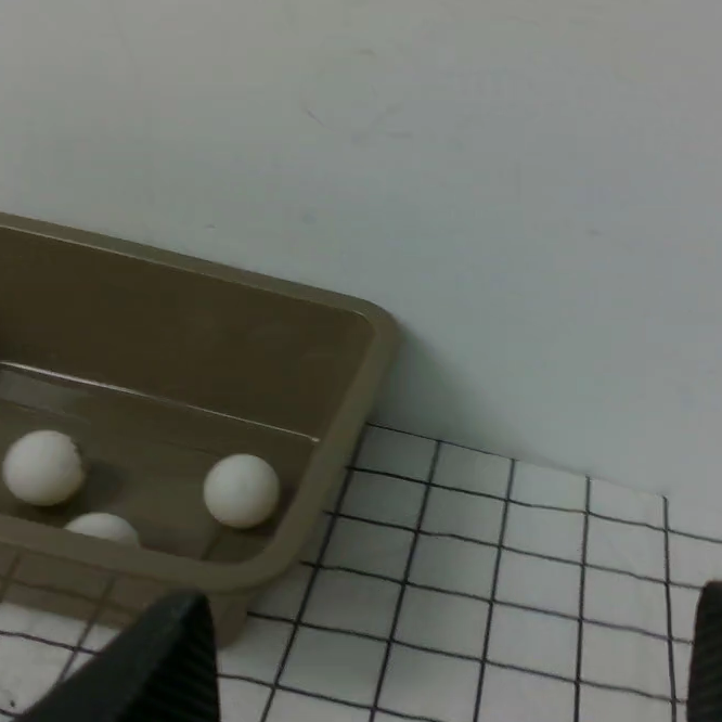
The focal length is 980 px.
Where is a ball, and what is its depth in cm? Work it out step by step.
Position in the image: (242, 479)
Edge pixels: (203, 491), (278, 491)
Apparent size = 278 - 203 = 75 px
Physical size ≈ 3.9 cm
Depth = focal length × physical size / apparent size = 980 × 3.9 / 75 = 51.0 cm
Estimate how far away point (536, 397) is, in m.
0.583
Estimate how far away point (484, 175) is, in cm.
50.4
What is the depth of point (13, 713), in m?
0.434
